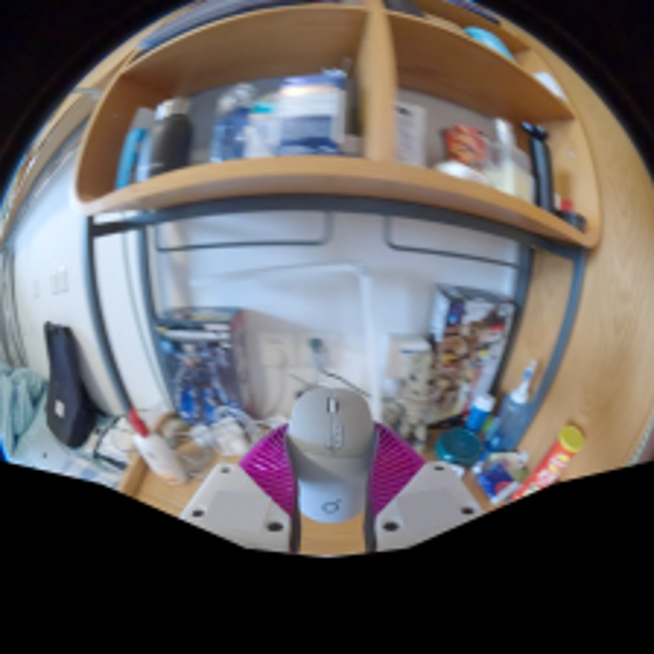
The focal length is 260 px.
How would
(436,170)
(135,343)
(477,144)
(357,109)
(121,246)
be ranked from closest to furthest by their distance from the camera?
(436,170) < (357,109) < (477,144) < (121,246) < (135,343)

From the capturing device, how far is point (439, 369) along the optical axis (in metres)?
0.516

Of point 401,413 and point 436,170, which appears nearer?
point 436,170

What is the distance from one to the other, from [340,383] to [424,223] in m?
0.407

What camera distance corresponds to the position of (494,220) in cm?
33.2

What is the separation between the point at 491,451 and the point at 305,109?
0.747m

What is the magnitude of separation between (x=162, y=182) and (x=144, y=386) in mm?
664

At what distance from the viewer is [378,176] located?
194 millimetres

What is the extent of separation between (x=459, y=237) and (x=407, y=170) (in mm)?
359

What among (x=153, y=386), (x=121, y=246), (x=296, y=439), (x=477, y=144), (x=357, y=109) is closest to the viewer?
(x=296, y=439)

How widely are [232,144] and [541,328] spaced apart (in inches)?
26.79

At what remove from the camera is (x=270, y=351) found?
22.12 inches

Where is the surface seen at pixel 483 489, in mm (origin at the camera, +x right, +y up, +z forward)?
(343, -360, 391)

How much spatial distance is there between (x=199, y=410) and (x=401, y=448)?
56.5 cm

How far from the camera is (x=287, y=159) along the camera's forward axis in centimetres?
18.4

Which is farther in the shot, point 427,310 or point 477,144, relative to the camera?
point 427,310

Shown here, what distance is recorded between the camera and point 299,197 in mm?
325

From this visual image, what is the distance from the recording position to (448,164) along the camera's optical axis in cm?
20.6

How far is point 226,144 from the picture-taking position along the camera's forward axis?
222mm

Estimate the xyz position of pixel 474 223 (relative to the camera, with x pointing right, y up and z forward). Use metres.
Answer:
(0.237, 0.166, 0.339)

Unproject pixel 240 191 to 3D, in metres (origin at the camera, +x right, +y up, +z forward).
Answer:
(-0.109, 0.170, 0.277)

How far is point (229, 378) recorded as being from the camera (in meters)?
0.505

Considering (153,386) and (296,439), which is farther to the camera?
(153,386)
